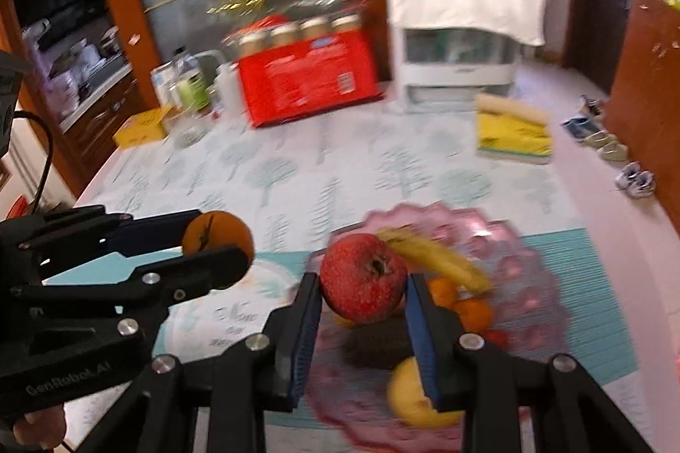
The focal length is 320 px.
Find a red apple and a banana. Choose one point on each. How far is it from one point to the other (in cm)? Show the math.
Red apple: at (362, 273), depth: about 10.8 cm
Banana: at (420, 250), depth: about 32.8 cm
Offset across the image: about 6.7 cm
Depth offset = 32.8 - 10.8 = 22.0 cm
Straight-line distance = sqrt(offset across the image^2 + depth offset^2) = sqrt(6.7^2 + 22.0^2) = 23.0 cm
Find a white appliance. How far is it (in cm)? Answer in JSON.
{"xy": [458, 22], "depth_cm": 46.3}
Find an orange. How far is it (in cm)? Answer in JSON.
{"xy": [212, 229], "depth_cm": 13.4}
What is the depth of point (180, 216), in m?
0.147
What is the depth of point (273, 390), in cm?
6.6
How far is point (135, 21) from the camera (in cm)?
61.0
